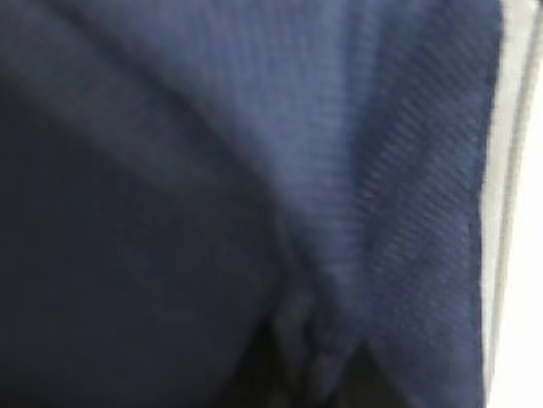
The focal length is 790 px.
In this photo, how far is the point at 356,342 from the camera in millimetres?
104

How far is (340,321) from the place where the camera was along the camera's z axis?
10.2 cm

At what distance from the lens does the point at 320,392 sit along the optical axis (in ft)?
0.321

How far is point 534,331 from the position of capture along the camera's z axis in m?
0.423

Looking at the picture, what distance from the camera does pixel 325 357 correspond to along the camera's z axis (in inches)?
4.04

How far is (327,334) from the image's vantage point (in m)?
0.103

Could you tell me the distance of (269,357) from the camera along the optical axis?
0.343ft
